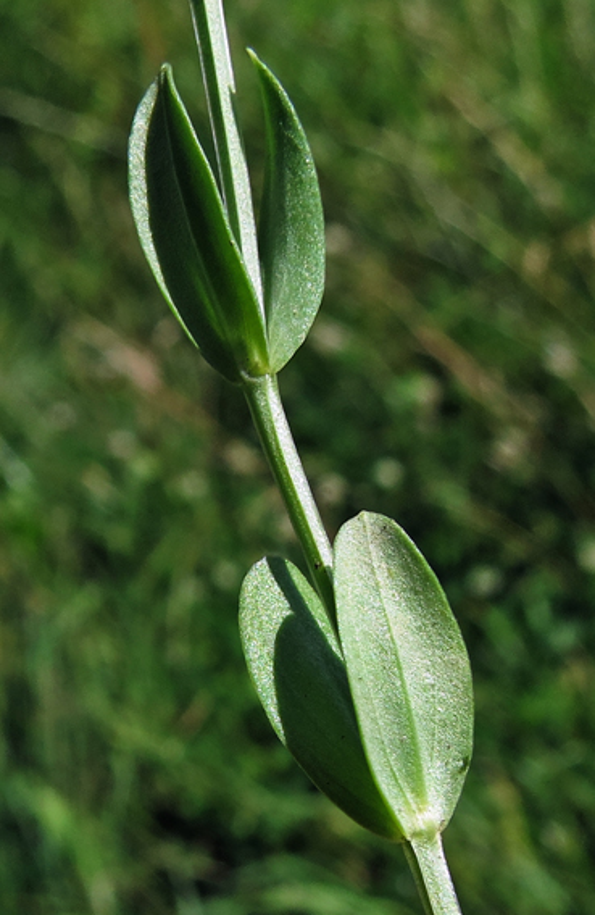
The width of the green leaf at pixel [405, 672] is 0.007 m.
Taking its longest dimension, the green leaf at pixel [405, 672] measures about 0.020 m.
